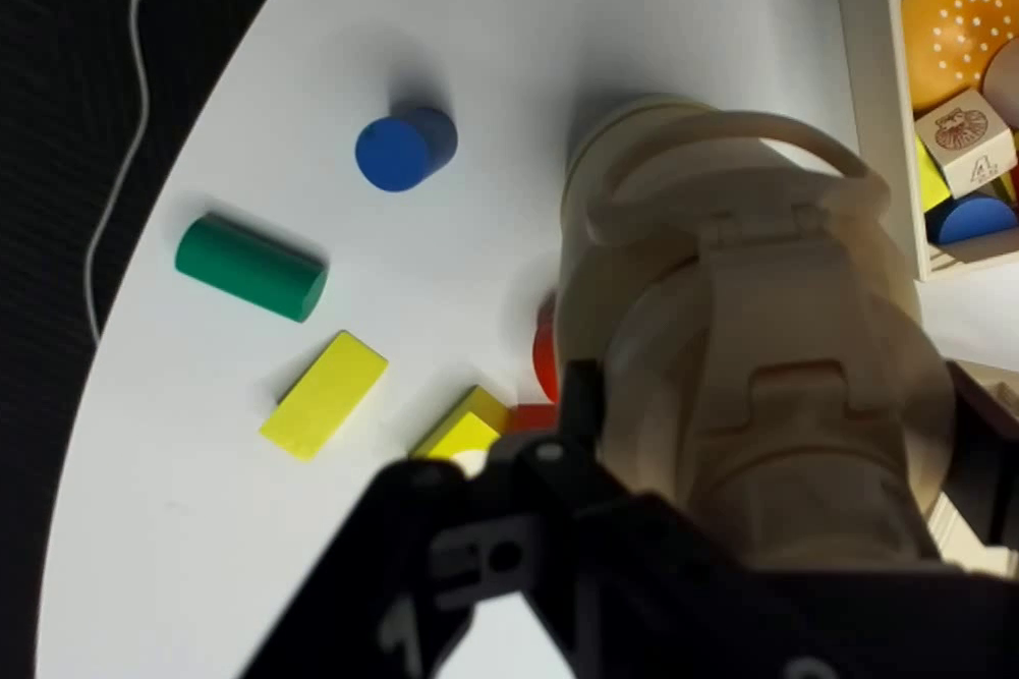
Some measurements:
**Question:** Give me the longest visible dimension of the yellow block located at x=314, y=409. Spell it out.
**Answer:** Seventy-three millimetres.

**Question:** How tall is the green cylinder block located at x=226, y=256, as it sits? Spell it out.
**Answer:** Twenty-three millimetres.

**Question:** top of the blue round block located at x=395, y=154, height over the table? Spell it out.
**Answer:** Fifty-nine millimetres.

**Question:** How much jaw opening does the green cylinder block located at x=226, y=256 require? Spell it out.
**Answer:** Thirty-one millimetres.

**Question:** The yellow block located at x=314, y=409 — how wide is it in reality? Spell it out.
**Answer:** Thirty-two millimetres.

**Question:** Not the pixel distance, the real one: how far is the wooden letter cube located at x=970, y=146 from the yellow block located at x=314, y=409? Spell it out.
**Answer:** Three hundred forty-seven millimetres.

